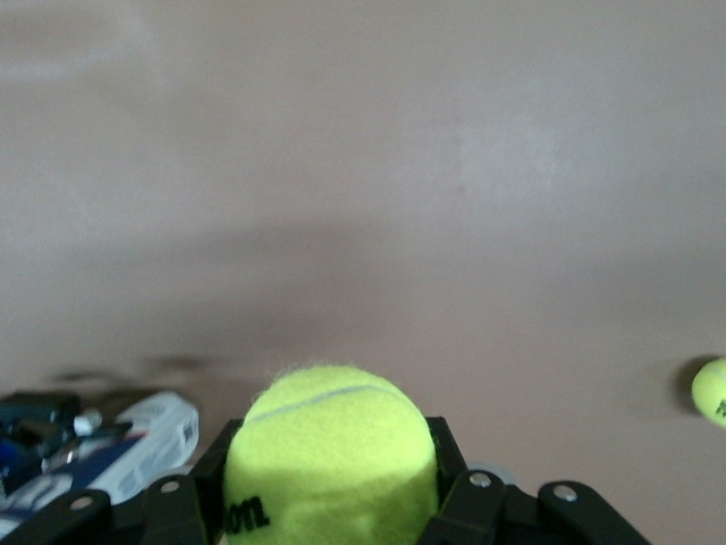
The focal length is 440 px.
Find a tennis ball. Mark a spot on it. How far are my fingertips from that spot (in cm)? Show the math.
Where the fingertips would meet: at (336, 434), depth: about 16.4 cm
Tennis ball: at (331, 457), depth: about 11.3 cm
Forward = object depth - fingertip depth = 11.3 - 16.4 = -5.1 cm
Right of the fingertips: about 0.2 cm
Down from the fingertips: about -1.3 cm
Distance = sqrt(forward^2 + right^2 + down^2) = sqrt((-5.1)^2 + 0.2^2 + (-1.3)^2) = 5.3 cm
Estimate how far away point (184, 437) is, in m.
0.421
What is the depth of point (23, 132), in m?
0.439
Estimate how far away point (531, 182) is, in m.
0.436
